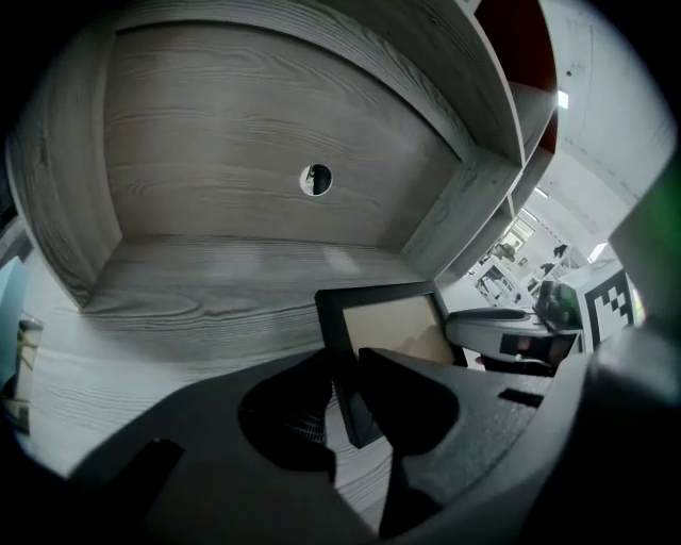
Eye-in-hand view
Find the distance between the spot at pixel (492, 291) and the camera.
(1) 98.7 inches
(2) 56.1 inches
-> (1)
Using depth, how far is the spot at pixel (387, 188) from the spot at pixel (211, 179)?
(1) 11.5 inches
(2) 7.5 inches
-> (1)
Distance from camera to the spot at pixel (304, 196): does it exceed 17 inches?
(1) Yes
(2) No
-> (2)
Depth to the spot at pixel (211, 179), please.
(1) 6.2 inches
(2) 3.6 inches
-> (1)
The spot at pixel (343, 159) vs the spot at pixel (476, 185), which is nearer the lens?
(1) the spot at pixel (343, 159)
(2) the spot at pixel (476, 185)
-> (1)
Is the spot at pixel (397, 299) further back in the scene than the spot at pixel (387, 188)?
(1) No
(2) Yes
-> (1)
What's the 3D distance the spot at pixel (343, 159) to the spot at pixel (492, 291)?
(1) 149.5 inches
(2) 223.5 inches
-> (1)
